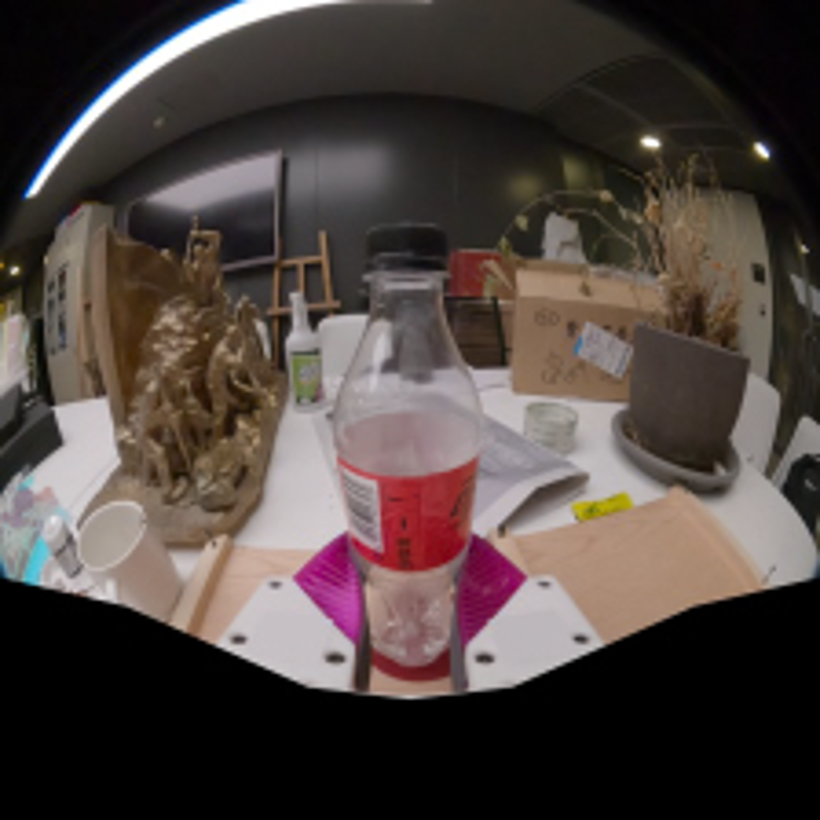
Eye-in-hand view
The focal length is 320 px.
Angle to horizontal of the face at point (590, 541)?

roughly 1 degree

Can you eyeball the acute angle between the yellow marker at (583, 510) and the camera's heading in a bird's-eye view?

roughly 87 degrees

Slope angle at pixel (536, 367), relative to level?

roughly 90 degrees

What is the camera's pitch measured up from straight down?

roughly 68 degrees

